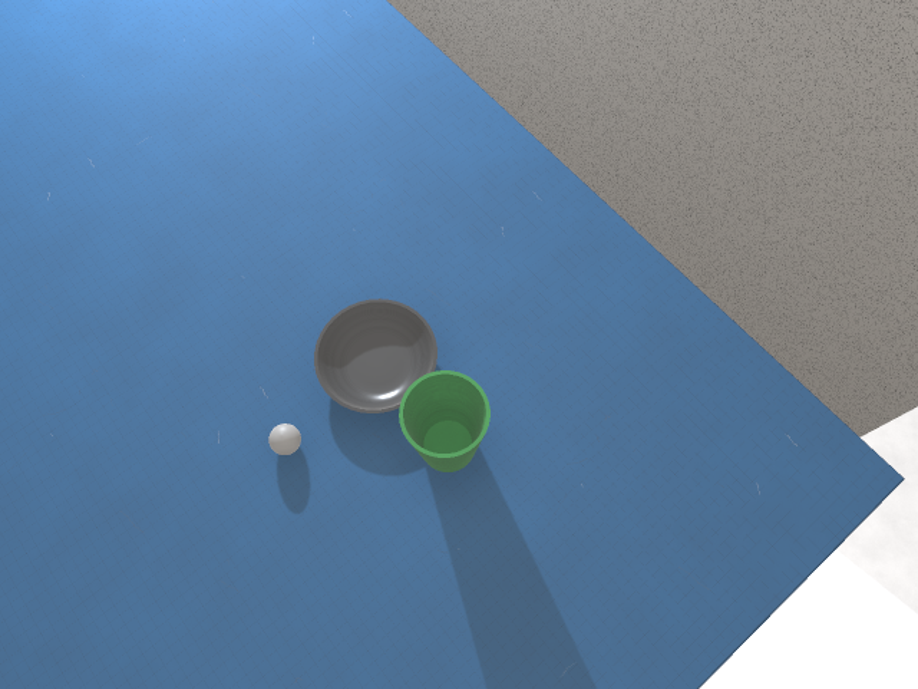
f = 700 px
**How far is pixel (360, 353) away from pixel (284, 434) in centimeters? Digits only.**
10

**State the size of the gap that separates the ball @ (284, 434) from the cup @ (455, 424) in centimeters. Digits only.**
10

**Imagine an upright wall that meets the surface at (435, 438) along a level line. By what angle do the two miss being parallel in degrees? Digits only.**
89

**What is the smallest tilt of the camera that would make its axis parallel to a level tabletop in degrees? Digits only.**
67

